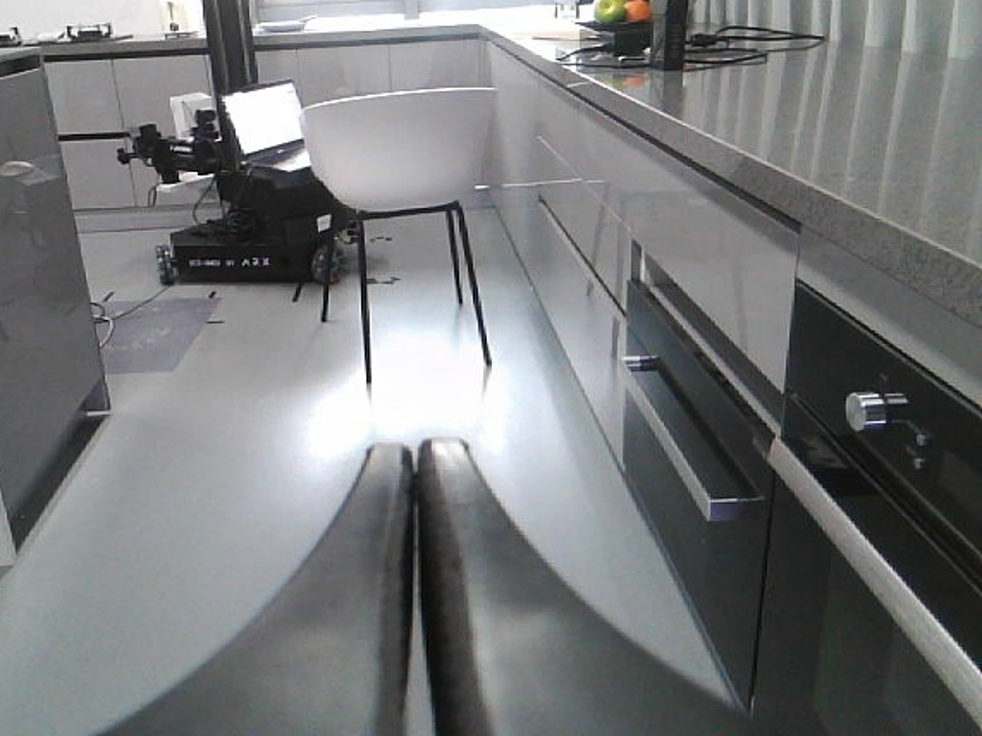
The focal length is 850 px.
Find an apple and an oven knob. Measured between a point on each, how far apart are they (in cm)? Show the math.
Apple: pixel (609, 9), depth ≈ 220.8 cm
Oven knob: pixel (869, 410), depth ≈ 71.2 cm
Difference across the image ≈ 82.9 cm
Depth difference = 220.8 - 71.2 = 149.6 cm
Straight-line distance = sqrt(difference across the image^2 + depth difference^2) = sqrt(82.9^2 + 149.6^2) = 171.0 cm
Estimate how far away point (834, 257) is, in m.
0.763
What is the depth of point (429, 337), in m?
2.678
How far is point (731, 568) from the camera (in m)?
1.143
